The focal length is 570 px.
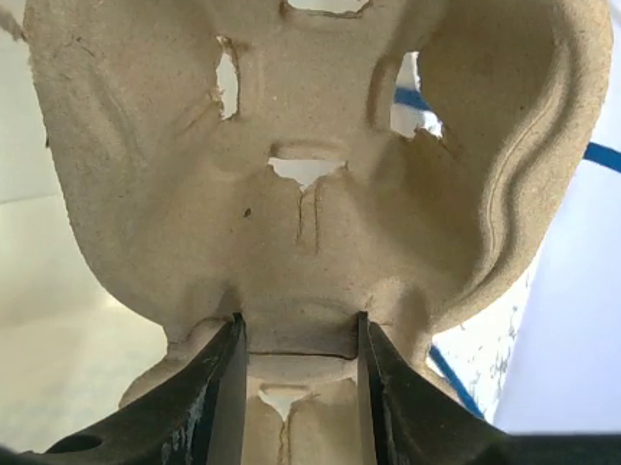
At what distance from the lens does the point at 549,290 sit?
0.657m

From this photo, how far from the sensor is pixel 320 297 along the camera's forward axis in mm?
147

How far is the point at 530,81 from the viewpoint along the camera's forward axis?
0.358ft

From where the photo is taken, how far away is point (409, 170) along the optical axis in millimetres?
151

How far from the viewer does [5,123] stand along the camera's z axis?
0.368m

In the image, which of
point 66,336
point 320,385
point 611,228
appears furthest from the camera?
point 611,228

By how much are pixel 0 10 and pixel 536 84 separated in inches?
13.78

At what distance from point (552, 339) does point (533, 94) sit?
2.024 feet

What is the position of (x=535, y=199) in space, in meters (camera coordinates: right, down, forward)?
(0.048, -0.007, 0.120)

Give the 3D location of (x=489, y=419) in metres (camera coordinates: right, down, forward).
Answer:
(0.235, 0.246, 0.723)

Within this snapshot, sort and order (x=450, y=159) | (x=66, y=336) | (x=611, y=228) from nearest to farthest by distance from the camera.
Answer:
(x=450, y=159) < (x=66, y=336) < (x=611, y=228)

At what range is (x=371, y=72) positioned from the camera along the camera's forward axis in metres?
0.142

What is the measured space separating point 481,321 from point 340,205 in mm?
549

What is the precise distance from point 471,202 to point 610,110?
1.819ft

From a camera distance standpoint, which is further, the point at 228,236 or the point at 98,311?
the point at 98,311

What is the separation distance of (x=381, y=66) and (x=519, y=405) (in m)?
0.661

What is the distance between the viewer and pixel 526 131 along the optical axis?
0.111m

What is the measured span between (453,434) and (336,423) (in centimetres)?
9.9

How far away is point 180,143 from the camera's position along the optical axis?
0.440 ft

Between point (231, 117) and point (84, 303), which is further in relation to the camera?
point (84, 303)

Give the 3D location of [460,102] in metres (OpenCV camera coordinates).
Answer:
(0.034, -0.030, 0.130)

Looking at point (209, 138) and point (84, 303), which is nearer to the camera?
point (209, 138)

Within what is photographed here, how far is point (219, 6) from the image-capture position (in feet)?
0.413
